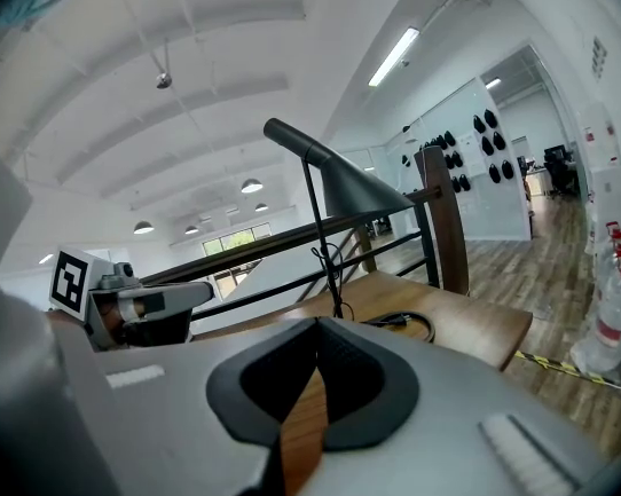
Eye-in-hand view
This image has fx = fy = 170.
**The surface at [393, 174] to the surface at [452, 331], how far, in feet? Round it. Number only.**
13

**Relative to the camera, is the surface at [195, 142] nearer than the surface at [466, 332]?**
No

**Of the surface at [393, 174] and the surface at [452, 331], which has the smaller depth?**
surface at [452, 331]

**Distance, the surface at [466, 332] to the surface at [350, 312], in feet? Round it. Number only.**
1

